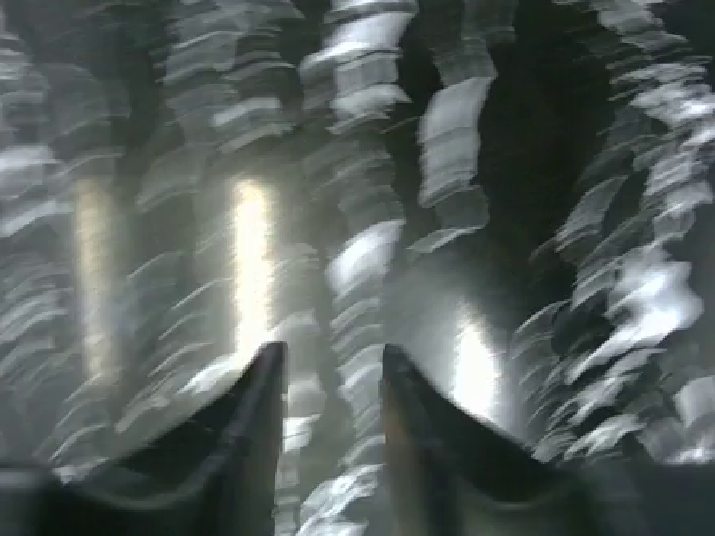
Question: farther from camera: the spot at x=475, y=375 than the spot at x=58, y=293?
Answer: no

Question: how about the spot at x=326, y=404, is it farther than 71 cm from the camera
Answer: no

Question: the spot at x=263, y=335 further than 20 cm from cam
Answer: yes

Question: Using depth, how far is the spot at x=287, y=16 from the spot at x=263, y=335? Reply in plain English.
Answer: Straight line: 15.5 cm.

